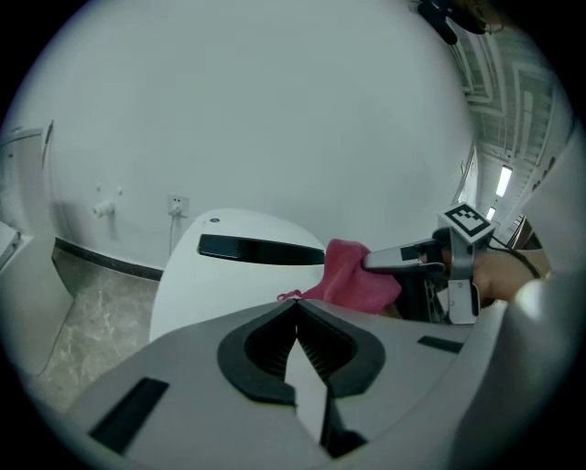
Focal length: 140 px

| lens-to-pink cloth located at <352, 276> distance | 0.188 m |
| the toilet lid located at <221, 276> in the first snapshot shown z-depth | 0.205 m |
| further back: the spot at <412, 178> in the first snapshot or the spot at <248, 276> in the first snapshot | the spot at <412, 178> in the first snapshot |
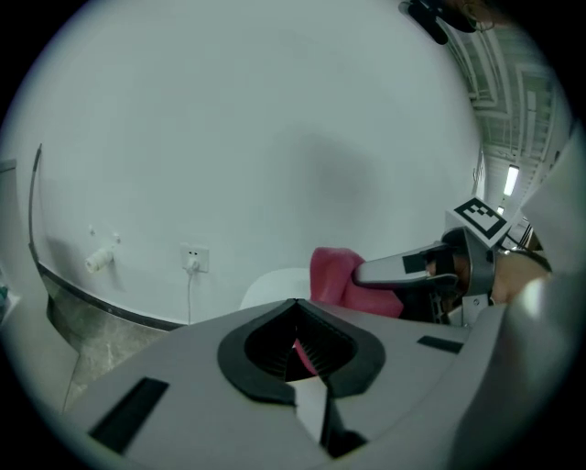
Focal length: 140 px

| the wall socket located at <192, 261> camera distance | 0.345 m |
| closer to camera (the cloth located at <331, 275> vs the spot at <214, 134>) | the cloth located at <331, 275> |
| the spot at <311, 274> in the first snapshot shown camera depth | 0.298 m |
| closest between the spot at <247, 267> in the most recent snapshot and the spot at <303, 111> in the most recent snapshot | the spot at <303, 111> in the most recent snapshot |
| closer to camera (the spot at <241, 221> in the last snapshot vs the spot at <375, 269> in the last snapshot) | the spot at <375, 269> in the last snapshot |
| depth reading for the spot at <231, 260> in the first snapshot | 0.238 m |
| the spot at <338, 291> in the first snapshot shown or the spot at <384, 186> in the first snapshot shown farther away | the spot at <384, 186> in the first snapshot shown |
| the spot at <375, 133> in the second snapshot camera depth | 0.358 m |
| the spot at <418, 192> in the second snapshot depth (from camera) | 0.524 m |
